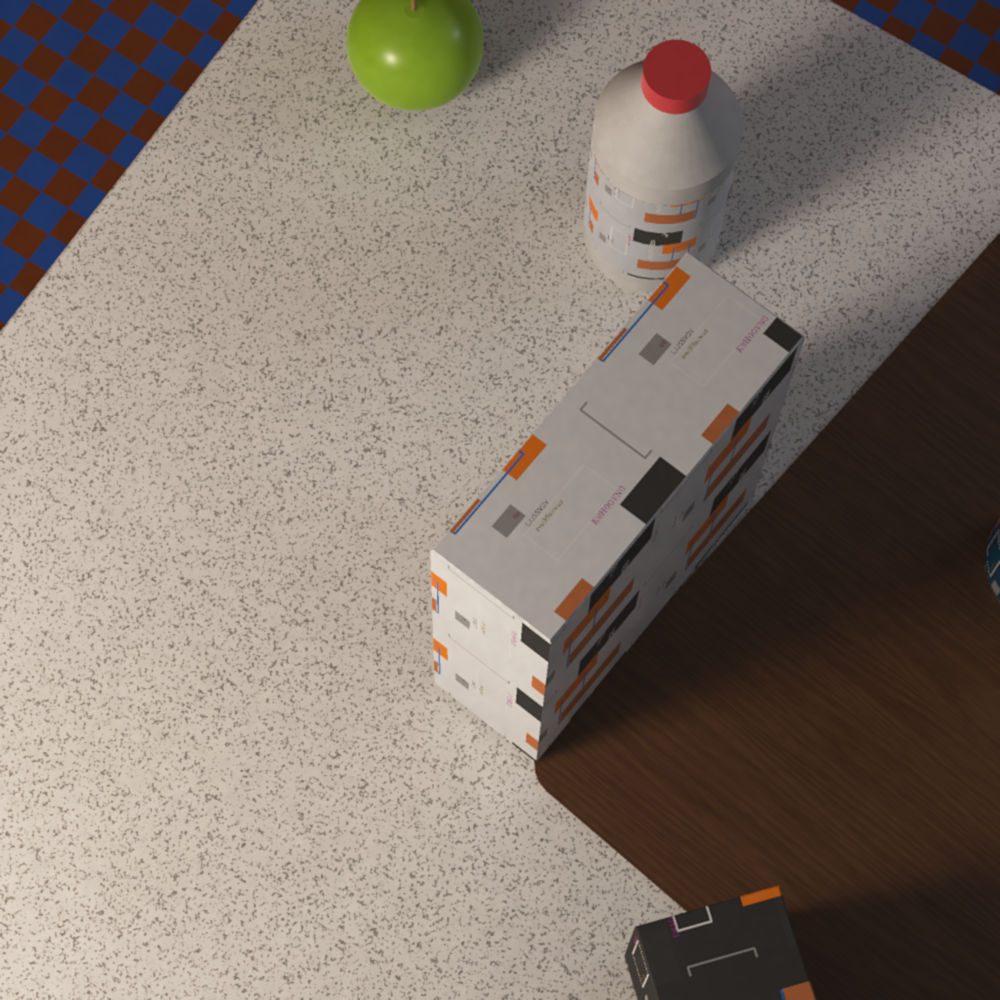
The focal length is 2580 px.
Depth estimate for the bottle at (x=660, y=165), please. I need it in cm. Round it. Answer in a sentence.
The bottle at (x=660, y=165) sits about 116 centimeters away.

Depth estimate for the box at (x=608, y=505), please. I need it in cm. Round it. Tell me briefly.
Roughly 102 centimeters.

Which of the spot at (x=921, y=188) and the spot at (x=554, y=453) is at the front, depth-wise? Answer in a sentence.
The closer one is the spot at (x=554, y=453).

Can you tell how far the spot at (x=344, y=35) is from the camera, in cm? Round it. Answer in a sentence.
It's about 131 centimeters away.

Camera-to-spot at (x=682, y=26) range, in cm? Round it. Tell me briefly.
Around 132 centimeters.

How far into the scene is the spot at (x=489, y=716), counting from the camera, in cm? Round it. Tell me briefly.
Approximately 118 centimeters.

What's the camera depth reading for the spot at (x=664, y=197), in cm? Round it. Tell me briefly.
About 117 centimeters from the camera.

